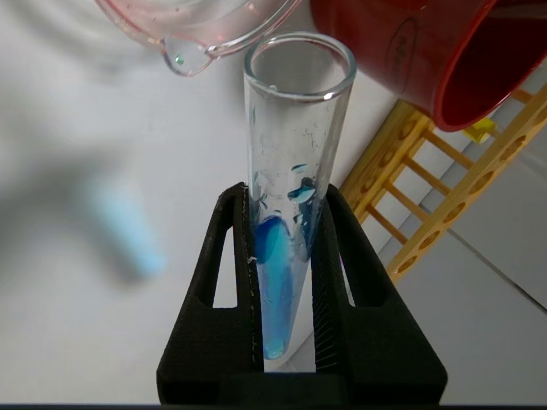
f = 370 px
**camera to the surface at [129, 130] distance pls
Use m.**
It's roughly 0.179 meters from the lens.

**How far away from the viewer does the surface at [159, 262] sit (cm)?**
26.9 centimeters.

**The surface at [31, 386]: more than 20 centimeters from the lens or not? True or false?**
true

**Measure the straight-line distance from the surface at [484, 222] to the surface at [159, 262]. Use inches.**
I'd say 15.6 inches.

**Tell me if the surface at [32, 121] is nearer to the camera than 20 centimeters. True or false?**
true

